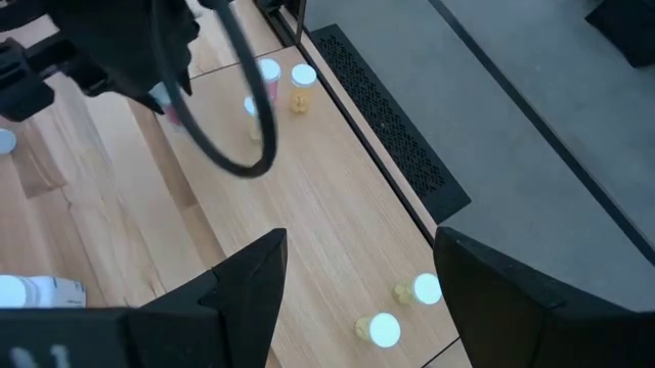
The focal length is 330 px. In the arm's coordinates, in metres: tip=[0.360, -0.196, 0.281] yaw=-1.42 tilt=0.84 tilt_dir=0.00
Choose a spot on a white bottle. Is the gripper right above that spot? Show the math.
White bottle: pixel (39, 291)
Where the gripper would land: (301, 315)
Offset right in the image ≈ -0.219 m
Offset up in the image ≈ 0.010 m
Image right, in the arm's axes = (cos(yaw), sin(yaw)) = (cos(-1.42), sin(-1.42)) = (0.150, -0.989)
Image up, in the arm's axes = (-sin(yaw), cos(yaw)) = (0.989, 0.150)
Move = offset right * image right + offset up * image up = -0.219 * (0.150, -0.989) + 0.010 * (0.989, 0.150) = (-0.023, 0.218) m
Target = tip + move = (0.360, -0.196) + (-0.023, 0.218) = (0.337, 0.022) m
Length of the move = sqrt((-0.023)^2 + 0.218^2) = 0.219 m
Lined up (within 0.02 m)? 0.219 >= 0.02, so no
